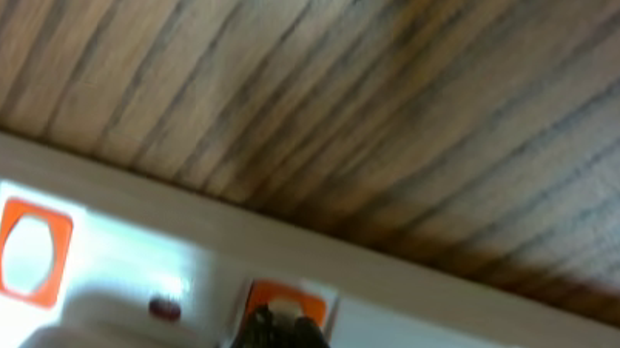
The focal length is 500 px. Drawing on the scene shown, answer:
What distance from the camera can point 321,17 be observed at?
0.308ft

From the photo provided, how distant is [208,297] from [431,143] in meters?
0.054

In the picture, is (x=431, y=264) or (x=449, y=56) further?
(x=431, y=264)

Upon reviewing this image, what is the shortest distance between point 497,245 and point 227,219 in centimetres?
5.8

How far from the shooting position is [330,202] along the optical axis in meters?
0.111

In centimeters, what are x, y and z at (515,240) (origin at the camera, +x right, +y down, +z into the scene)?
(4.4, 1.4, 10.8)

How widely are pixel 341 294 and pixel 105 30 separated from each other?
7.2cm

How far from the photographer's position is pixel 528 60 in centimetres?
9.2

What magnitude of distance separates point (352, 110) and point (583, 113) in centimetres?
4.3

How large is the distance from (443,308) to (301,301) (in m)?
0.028

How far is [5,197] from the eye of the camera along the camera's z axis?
9.9 cm

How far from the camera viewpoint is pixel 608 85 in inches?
3.61

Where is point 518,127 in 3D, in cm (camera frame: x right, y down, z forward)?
(4.0, -0.9, 9.7)

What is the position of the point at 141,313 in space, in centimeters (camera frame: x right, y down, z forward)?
(-3.5, 2.9, 10.2)

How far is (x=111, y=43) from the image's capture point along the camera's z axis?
103 mm

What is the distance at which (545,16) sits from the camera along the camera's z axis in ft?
0.288

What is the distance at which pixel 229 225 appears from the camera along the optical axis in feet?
0.350

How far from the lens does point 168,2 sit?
9.7cm

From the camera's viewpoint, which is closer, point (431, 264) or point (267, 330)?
point (267, 330)

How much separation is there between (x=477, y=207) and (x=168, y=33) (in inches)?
2.88
